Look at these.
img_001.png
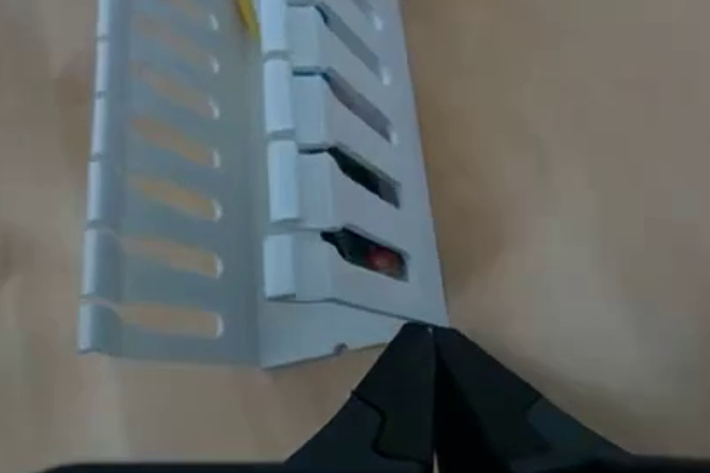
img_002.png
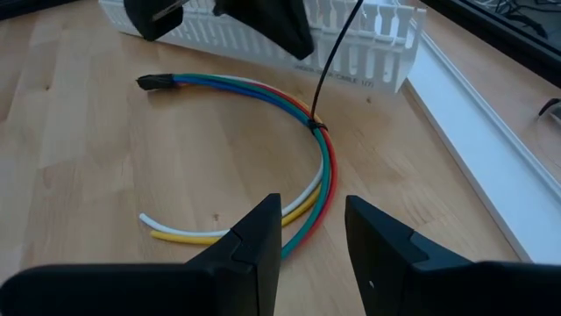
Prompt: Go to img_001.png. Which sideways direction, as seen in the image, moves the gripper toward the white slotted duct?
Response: left

